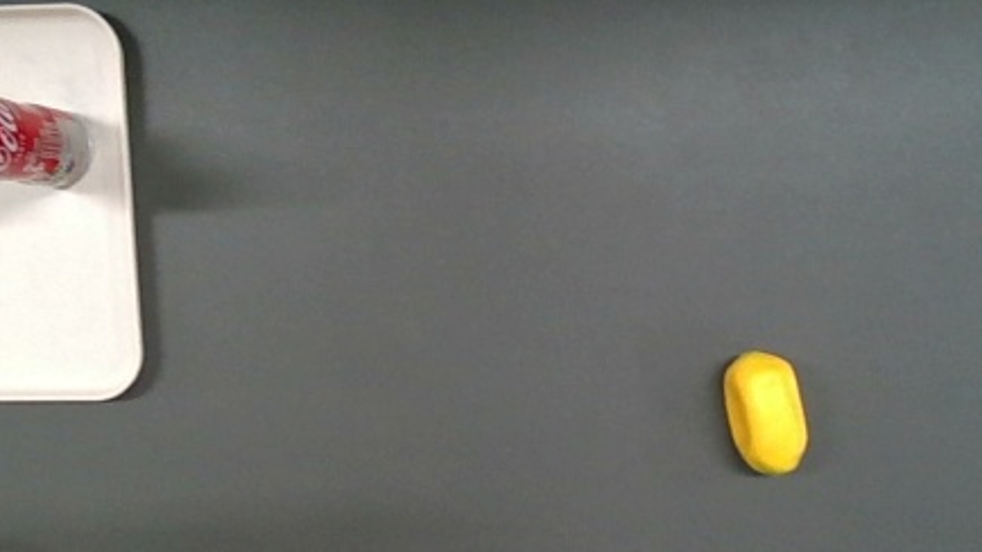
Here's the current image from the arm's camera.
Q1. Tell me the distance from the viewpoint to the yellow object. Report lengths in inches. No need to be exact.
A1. About 22 inches.

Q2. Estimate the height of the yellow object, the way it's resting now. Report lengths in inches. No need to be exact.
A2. About 2 inches.

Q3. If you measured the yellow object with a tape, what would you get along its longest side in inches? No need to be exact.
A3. About 3 inches.

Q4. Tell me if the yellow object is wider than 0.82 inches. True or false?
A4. True.

